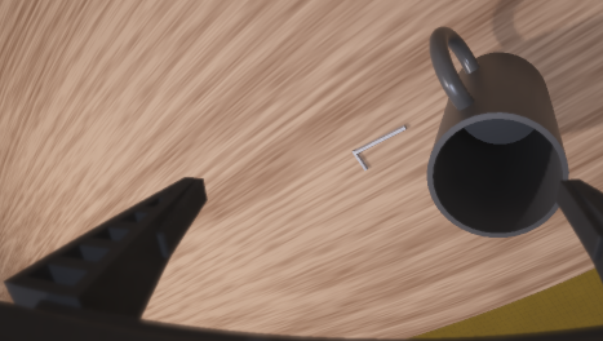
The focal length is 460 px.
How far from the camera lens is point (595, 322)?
1140 mm

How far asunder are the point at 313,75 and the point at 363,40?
0.05 metres

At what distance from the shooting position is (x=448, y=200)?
22.8 cm

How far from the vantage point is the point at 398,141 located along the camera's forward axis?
0.34m

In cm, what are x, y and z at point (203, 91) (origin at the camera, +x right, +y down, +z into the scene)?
(-8.6, -6.7, 38.5)

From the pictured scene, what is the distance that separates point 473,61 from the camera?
25.5 cm

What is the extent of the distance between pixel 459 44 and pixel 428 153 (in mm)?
101

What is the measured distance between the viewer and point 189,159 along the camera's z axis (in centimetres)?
43.1

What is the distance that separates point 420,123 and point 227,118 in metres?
0.17

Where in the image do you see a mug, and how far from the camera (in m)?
(493, 155), 0.286 m

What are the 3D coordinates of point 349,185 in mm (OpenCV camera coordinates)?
(39, 12, 372)

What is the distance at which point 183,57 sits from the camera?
0.38m

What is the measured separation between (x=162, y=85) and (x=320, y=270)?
0.23m

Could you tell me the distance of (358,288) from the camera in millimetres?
427

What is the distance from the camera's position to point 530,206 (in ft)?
0.72

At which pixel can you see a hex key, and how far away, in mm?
(373, 144), 340 mm
